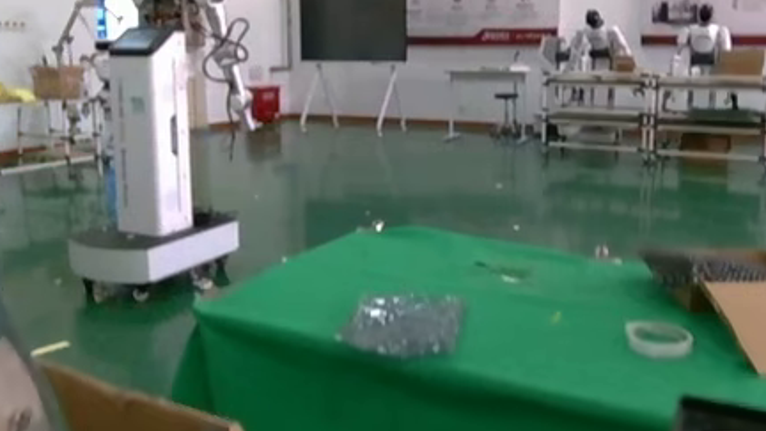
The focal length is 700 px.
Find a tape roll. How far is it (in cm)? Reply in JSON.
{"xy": [653, 339], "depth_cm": 99.9}
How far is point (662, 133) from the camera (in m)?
6.12
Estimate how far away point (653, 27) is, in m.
6.69
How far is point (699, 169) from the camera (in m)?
5.73
